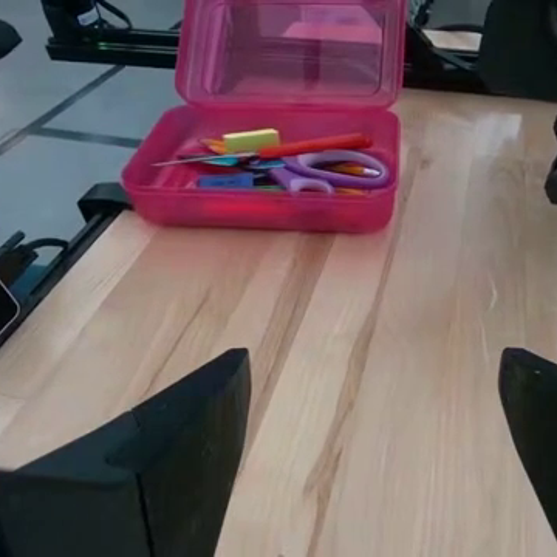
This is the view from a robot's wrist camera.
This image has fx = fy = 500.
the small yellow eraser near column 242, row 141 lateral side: Left
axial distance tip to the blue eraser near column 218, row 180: 32.3 cm
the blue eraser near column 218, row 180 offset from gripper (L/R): 9.9 cm to the left
